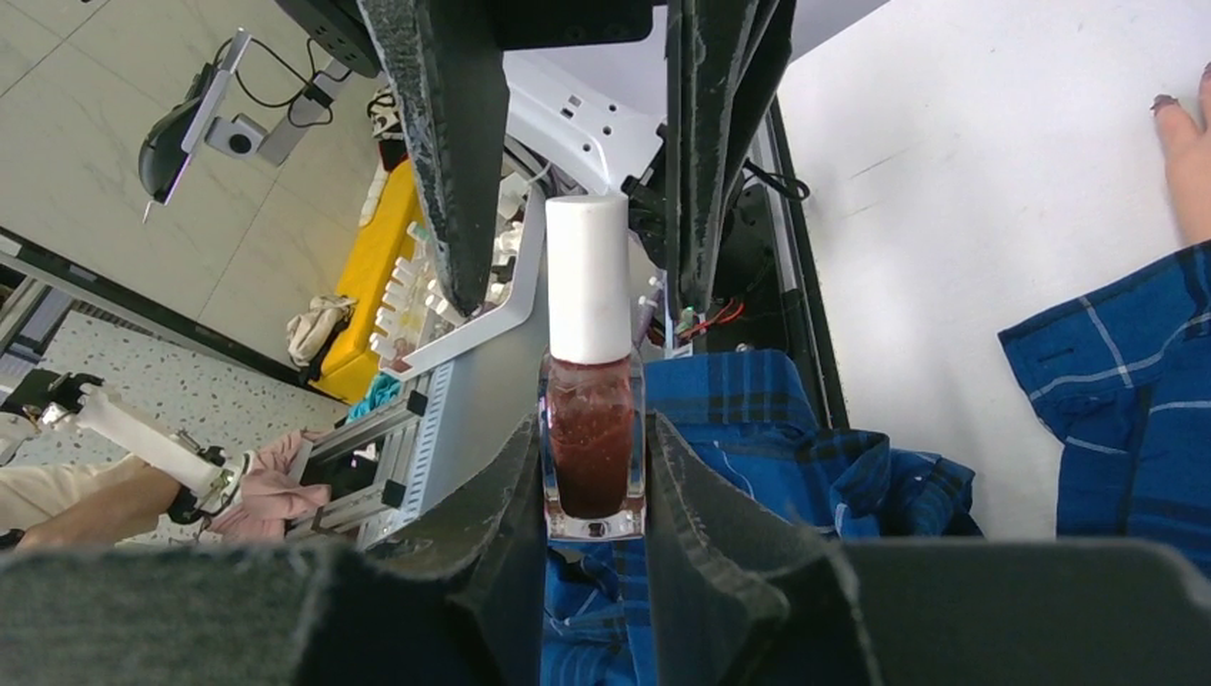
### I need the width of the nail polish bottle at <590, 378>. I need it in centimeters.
1.9cm.

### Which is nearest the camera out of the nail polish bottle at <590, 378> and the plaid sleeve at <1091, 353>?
The nail polish bottle.

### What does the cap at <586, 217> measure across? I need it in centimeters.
1.5cm.

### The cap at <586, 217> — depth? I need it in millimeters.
110mm.

